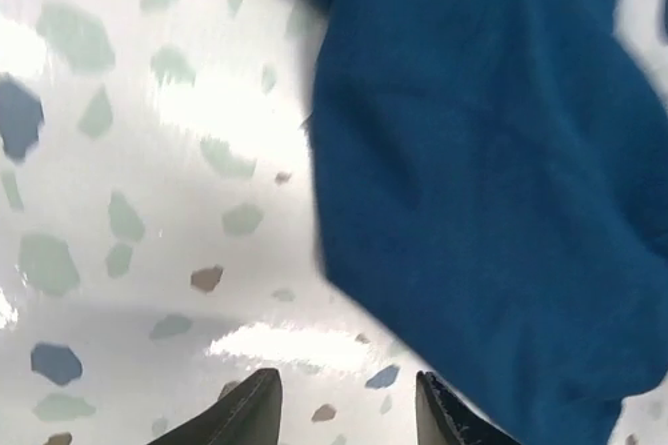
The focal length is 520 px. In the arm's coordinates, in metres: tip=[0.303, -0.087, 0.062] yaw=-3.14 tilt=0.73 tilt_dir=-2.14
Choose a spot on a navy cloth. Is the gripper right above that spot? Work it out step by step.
Navy cloth: at (499, 211)
Where the gripper would land: (288, 327)
Error right in the image ~ 0.088 m
Error up in the image ~ 0.041 m
Image right, in the arm's axes = (cos(yaw), sin(yaw)) = (cos(-3.14), sin(-3.14)) = (-1.000, -0.002)
Image up, in the arm's axes = (-sin(yaw), cos(yaw)) = (0.002, -1.000)
Move = error right * image right + error up * image up = 0.088 * (-1.000, -0.002) + 0.041 * (0.002, -1.000) = (-0.088, -0.041) m
New position = tip + move = (0.303, -0.087) + (-0.088, -0.041) = (0.215, -0.128) m
Distance to move = sqrt((-0.088)**2 + (-0.041)**2) = 0.097 m
Lined up (within 0.02 m)? 0.097 >= 0.02, so no
